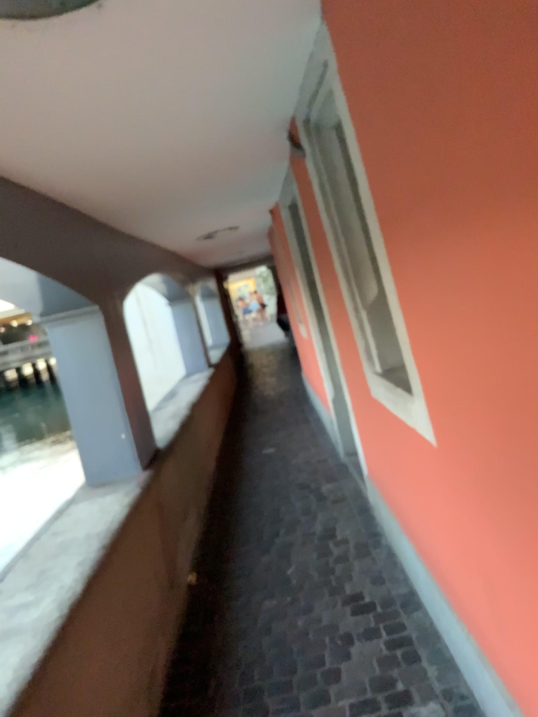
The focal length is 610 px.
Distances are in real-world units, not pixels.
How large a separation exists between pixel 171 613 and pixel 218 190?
7.11 feet

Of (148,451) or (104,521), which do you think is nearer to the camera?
(104,521)

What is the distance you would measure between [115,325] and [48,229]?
30.8 inches

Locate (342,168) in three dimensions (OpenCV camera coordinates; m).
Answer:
(0.25, -0.61, 2.04)

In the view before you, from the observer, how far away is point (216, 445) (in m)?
4.96

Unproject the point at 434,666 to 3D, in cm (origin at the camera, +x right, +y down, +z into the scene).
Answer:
(57, 109, 209)

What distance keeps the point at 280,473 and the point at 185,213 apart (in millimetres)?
1987

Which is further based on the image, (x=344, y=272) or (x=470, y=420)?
(x=344, y=272)

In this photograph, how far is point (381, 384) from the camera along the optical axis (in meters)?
2.28

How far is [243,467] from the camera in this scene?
4.75 meters

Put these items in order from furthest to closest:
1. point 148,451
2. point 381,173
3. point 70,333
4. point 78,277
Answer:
point 148,451 → point 70,333 → point 78,277 → point 381,173

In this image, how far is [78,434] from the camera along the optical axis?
3.03 m

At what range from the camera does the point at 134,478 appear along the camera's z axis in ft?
9.75

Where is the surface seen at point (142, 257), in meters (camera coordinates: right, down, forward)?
(-0.90, -0.67, 4.38)

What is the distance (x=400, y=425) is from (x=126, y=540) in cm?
117

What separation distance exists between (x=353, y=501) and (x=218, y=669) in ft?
5.12

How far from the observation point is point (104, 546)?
214 centimetres

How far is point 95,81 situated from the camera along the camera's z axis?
5.07 feet

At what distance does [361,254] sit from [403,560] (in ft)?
4.23

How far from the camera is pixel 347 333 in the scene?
261 centimetres

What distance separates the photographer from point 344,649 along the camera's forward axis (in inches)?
89.9

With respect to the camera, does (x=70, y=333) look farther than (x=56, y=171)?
Yes

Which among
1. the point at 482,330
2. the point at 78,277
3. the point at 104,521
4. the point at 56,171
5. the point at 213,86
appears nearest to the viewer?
the point at 482,330
